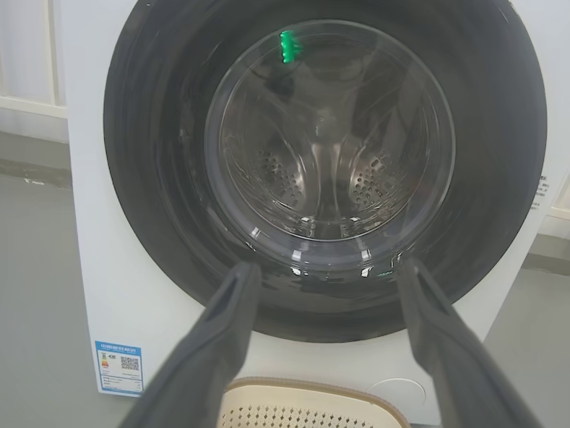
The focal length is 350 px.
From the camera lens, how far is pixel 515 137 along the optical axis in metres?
0.363

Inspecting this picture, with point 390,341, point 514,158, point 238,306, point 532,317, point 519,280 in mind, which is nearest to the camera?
point 238,306

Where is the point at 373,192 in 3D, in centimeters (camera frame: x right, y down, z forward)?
(12.1, -2.9, 48.1)

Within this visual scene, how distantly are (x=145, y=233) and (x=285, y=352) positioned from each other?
267 mm

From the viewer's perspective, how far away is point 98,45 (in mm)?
400

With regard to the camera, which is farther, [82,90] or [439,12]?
[82,90]

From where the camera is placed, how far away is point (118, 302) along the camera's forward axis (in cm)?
52.9

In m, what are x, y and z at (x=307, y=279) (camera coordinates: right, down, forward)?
(0.031, 0.090, 0.487)

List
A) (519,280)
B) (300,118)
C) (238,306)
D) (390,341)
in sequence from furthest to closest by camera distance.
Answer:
1. (519,280)
2. (390,341)
3. (300,118)
4. (238,306)

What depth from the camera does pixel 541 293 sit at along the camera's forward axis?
1.134 metres

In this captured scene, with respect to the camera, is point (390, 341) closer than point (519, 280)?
Yes

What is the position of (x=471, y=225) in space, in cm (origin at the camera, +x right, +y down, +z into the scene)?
(23.1, 1.4, 41.5)

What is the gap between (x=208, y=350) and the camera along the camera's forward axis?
7.8 centimetres

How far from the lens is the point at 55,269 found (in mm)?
937

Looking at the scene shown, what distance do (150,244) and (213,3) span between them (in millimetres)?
273

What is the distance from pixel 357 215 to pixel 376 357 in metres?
0.232

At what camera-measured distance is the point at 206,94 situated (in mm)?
413

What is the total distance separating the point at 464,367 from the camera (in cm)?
6.4

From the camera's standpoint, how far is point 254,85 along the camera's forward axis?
423mm

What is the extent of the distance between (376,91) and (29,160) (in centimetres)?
138.0

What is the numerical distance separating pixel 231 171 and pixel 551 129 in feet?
1.302

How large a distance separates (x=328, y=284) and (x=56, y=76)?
129.6cm

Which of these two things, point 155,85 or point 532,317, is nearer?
point 155,85
